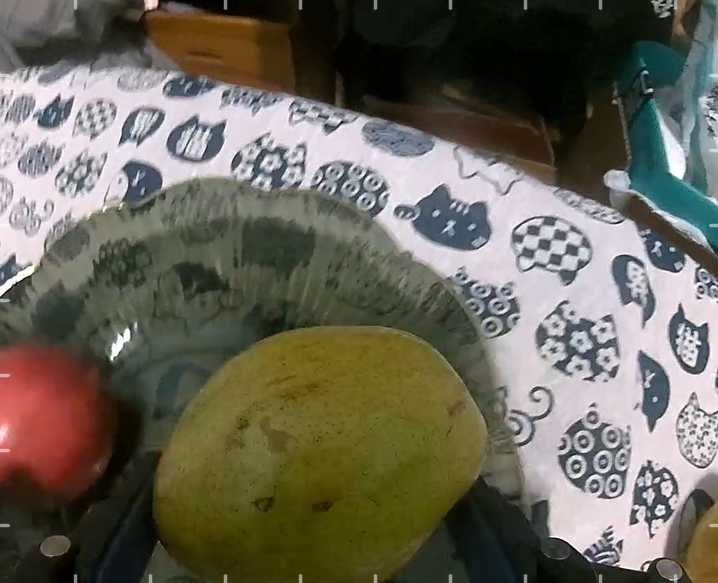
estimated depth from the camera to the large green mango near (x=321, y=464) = 0.076 m
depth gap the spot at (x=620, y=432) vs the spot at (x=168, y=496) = 0.070 m
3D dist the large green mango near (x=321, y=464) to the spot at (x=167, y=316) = 0.154 m
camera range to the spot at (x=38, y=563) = 0.052 m
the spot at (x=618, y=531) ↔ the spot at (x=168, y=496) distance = 0.173 m
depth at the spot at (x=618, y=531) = 0.138 m
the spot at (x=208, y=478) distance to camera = 0.077 m
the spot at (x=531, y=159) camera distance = 0.544 m
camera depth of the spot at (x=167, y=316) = 0.201 m
